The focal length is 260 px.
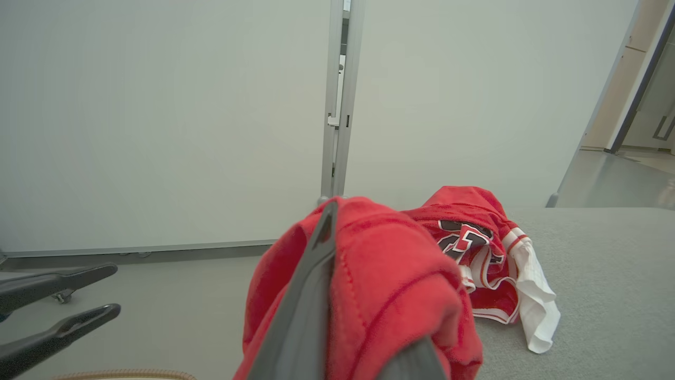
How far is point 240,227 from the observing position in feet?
2.70

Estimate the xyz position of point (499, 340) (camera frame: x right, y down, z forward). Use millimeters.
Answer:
(176, 163, 273)

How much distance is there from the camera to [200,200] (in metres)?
0.76

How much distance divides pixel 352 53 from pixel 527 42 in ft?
1.79

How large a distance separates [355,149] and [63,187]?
0.81 meters

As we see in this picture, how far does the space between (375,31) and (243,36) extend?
1.090 feet

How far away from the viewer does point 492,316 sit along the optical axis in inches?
11.33

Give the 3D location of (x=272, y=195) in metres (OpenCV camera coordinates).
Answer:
(-0.198, 0.017, 0.801)

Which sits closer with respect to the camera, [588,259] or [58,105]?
[588,259]

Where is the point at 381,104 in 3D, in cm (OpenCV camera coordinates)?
(13.0, -24.7, 75.1)

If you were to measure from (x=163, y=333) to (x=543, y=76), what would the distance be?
1.32 meters

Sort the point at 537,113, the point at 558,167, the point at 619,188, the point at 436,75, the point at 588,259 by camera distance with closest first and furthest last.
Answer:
the point at 588,259 < the point at 436,75 < the point at 537,113 < the point at 558,167 < the point at 619,188

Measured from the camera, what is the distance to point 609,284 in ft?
1.18

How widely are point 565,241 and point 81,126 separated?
1088 mm

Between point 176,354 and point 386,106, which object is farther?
point 386,106

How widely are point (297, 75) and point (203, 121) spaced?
0.27 meters

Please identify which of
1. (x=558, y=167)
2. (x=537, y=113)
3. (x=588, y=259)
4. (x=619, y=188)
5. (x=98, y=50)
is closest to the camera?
(x=588, y=259)

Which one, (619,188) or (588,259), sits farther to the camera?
(619,188)

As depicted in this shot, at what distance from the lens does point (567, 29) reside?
76.2 cm

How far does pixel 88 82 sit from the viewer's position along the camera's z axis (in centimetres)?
57.8

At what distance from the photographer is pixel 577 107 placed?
0.89 m

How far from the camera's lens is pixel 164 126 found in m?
0.66

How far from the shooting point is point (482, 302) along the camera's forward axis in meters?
0.29
